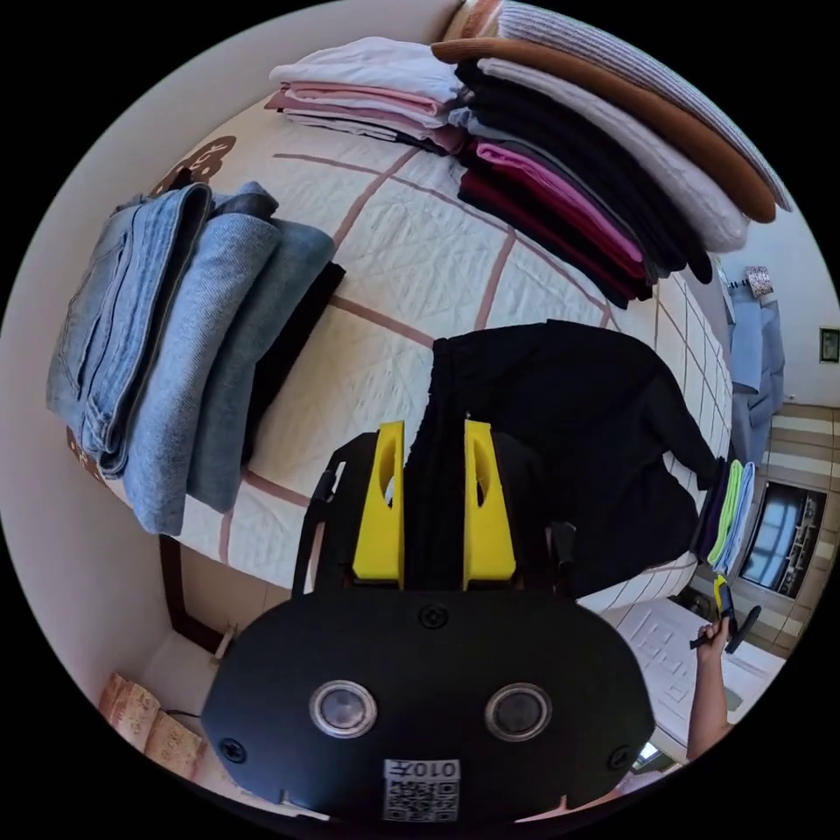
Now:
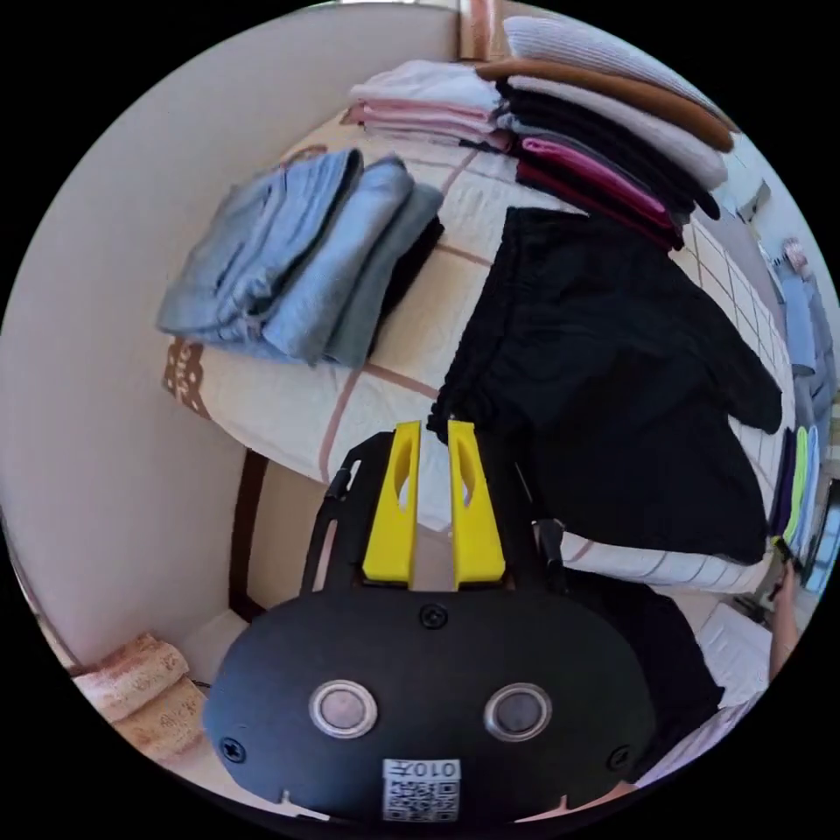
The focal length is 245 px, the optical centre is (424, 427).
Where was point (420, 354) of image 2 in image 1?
[304, 466]
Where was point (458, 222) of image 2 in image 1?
[366, 263]
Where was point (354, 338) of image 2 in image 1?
[217, 480]
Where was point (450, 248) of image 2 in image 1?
[349, 303]
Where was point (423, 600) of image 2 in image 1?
on the gripper
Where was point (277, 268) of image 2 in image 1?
[109, 410]
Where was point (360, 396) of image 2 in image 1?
[245, 508]
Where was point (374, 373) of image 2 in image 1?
[255, 484]
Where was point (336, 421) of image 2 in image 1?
[227, 528]
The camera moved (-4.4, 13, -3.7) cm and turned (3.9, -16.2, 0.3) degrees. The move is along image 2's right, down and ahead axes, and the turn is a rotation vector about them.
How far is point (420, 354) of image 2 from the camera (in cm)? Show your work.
Match in image 1: (304, 466)
Lens distortion: too large to triangulate
Depth ~ 26.5 cm
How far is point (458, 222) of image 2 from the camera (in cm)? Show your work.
Match in image 1: (366, 263)
Lens distortion: too large to triangulate
Depth ~ 26.7 cm
